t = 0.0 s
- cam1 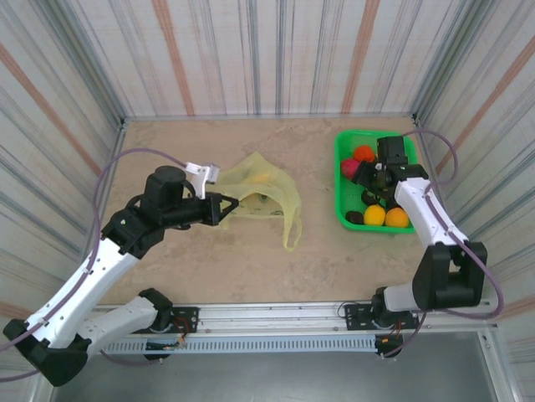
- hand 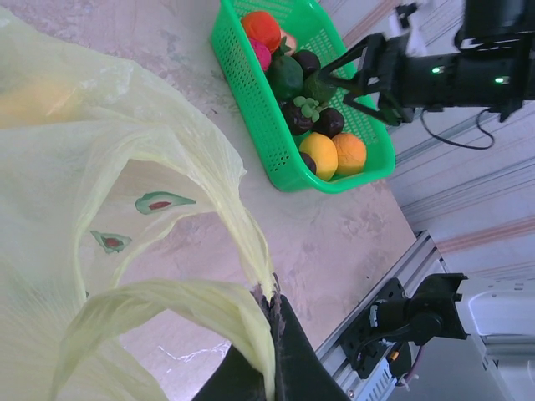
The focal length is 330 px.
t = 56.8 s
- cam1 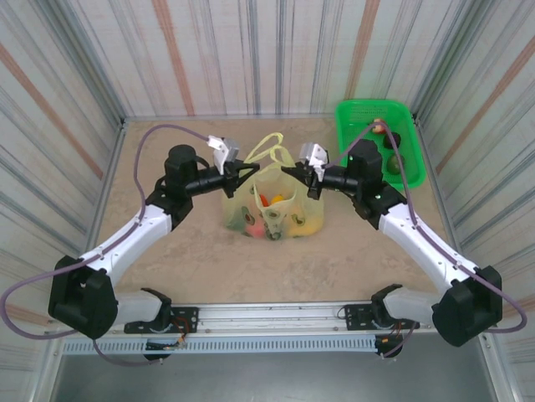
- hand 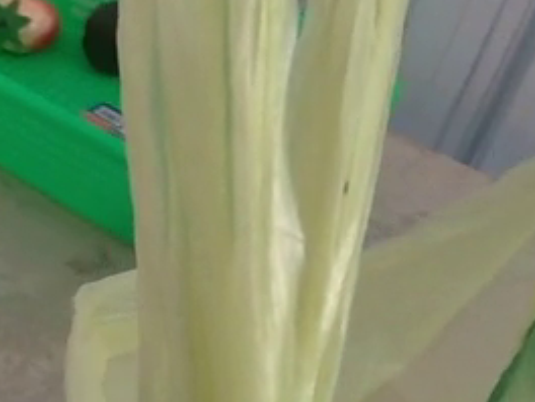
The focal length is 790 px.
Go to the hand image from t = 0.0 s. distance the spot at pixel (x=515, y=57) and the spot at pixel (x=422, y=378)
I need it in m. 0.510
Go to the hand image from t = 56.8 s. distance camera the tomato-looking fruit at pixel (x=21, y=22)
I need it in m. 0.623
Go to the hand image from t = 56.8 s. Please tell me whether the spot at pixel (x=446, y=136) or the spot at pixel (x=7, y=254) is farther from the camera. spot at pixel (x=446, y=136)
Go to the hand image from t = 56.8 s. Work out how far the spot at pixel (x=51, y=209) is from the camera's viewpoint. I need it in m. 0.527
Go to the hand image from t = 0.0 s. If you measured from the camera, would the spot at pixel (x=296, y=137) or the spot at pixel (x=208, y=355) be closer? spot at pixel (x=208, y=355)
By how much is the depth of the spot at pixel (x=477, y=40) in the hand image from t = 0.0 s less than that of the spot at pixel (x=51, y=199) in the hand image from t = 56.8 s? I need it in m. 0.216
